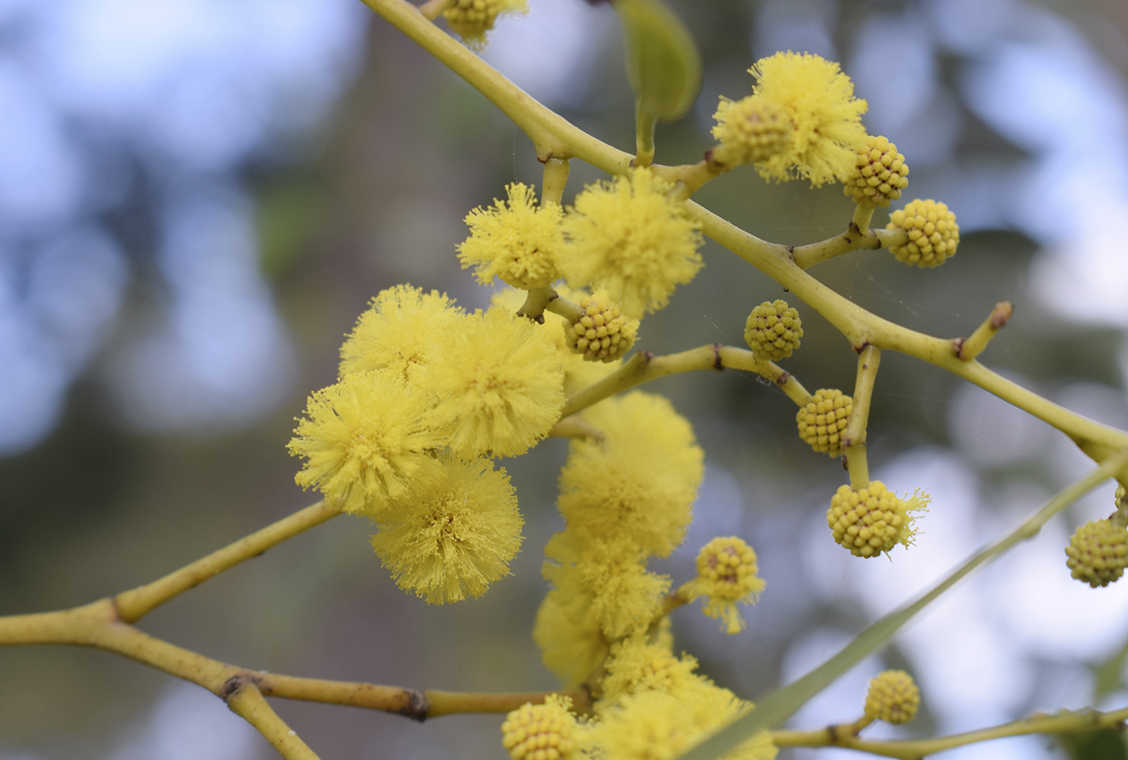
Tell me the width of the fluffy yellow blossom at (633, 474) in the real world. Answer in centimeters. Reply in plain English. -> It measures about 1.1 cm.
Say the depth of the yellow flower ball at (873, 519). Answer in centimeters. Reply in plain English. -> I'd estimate 5.8 cm.
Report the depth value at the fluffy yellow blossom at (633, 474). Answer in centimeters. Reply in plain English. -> Roughly 8.0 cm.
